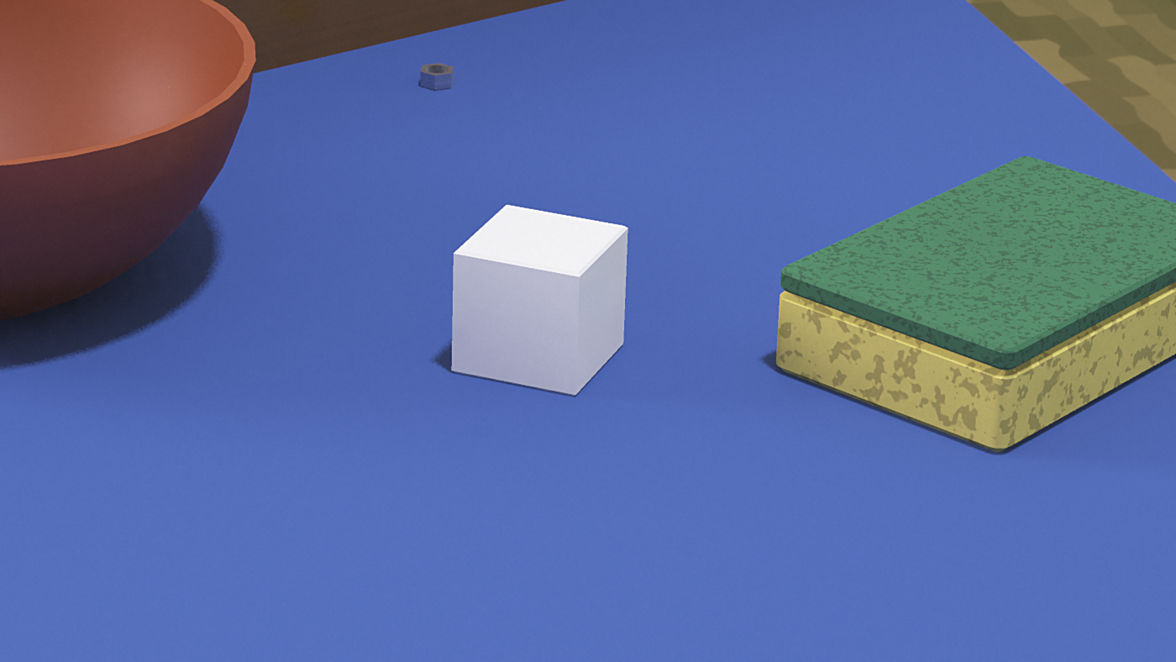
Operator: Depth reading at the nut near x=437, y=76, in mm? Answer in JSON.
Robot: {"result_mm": 1111}
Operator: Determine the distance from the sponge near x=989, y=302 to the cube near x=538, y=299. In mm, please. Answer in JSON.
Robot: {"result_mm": 113}
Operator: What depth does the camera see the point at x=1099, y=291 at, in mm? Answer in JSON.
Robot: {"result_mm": 918}
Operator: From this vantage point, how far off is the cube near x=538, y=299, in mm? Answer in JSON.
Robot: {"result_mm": 912}
